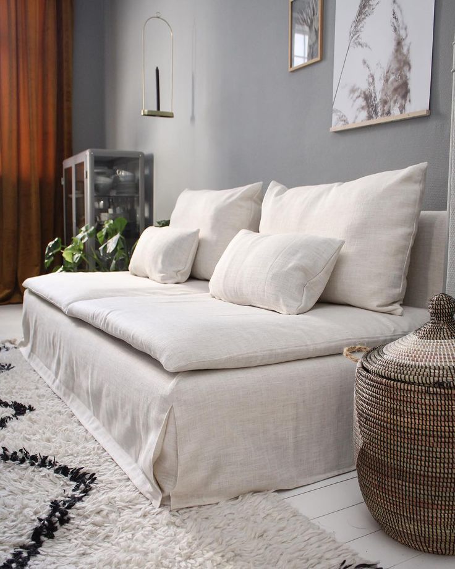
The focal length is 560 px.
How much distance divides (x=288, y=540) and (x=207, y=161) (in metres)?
2.70

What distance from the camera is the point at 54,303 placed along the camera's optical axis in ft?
8.16

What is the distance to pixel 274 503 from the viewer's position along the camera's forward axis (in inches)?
56.6

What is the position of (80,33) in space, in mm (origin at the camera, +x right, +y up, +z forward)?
(-1334, 2283, 5082)

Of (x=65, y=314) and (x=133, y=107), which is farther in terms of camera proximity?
(x=133, y=107)

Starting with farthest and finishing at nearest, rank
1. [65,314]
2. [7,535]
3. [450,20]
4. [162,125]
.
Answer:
[162,125] → [65,314] → [450,20] → [7,535]

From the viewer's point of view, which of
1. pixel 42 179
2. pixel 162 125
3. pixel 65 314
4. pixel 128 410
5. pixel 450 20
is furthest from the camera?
pixel 42 179

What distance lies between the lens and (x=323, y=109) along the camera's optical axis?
2.56 meters

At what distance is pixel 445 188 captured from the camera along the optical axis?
6.53ft

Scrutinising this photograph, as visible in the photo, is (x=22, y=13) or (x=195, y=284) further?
(x=22, y=13)

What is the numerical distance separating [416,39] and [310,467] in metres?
1.55

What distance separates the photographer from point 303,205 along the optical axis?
7.26ft

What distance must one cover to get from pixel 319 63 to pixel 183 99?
147 centimetres

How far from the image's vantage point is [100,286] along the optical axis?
2.58 m

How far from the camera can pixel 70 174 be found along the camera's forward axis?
15.2 ft

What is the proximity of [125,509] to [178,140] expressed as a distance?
9.73 ft

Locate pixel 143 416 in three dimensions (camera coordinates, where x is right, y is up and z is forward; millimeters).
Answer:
(-225, -352, 1490)

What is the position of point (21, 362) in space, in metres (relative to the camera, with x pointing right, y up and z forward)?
(-1.04, -0.40, 2.83)

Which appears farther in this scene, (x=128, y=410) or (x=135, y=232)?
(x=135, y=232)

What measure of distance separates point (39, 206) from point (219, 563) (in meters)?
4.27

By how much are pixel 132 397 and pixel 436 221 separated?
3.84ft

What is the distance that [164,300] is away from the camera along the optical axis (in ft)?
7.20

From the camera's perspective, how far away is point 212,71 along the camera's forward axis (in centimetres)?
345
